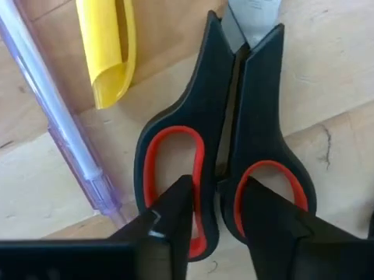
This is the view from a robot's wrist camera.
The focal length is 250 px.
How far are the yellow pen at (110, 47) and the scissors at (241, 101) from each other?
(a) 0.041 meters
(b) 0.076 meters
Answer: (a)
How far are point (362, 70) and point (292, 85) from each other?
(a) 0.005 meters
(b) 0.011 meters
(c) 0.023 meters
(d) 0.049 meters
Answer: (c)
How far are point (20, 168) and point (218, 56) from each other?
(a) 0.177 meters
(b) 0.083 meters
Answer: (b)
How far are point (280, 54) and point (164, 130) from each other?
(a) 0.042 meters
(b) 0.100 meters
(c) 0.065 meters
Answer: (a)
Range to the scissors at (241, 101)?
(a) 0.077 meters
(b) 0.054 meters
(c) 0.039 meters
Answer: (a)
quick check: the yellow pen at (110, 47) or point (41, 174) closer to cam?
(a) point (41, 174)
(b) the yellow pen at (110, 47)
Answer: (b)
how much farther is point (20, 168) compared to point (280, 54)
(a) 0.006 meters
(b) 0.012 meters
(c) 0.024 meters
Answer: (c)
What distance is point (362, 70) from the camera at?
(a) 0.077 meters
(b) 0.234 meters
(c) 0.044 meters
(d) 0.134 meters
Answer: (a)
